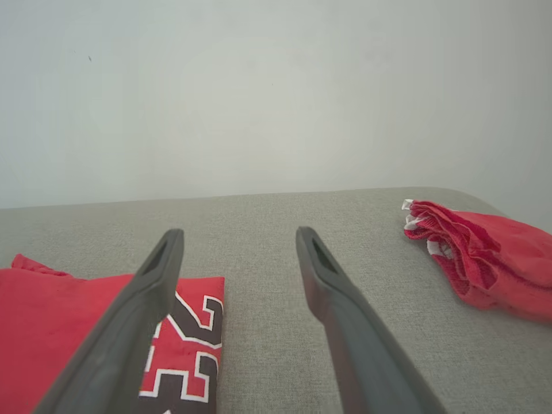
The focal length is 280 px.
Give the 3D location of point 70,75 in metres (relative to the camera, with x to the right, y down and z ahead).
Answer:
(-0.404, -0.261, 0.529)

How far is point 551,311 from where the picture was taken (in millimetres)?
220

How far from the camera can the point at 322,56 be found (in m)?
0.542

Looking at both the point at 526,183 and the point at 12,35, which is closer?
the point at 12,35

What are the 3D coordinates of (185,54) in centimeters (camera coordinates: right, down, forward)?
(-16.9, -28.3, 52.8)

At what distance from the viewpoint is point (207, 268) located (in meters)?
0.288

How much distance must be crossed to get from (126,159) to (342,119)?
0.468 m

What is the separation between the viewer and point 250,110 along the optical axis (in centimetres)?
57.7

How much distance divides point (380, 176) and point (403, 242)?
0.337 m

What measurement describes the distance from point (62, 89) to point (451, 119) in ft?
2.558

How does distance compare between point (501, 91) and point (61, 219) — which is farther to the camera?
point (501, 91)

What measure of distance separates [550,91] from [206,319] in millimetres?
750

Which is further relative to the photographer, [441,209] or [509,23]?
[509,23]

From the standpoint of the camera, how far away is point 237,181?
64.1 cm

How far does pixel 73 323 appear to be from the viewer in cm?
17.8

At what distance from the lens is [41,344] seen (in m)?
0.167

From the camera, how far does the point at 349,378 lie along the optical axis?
0.064m
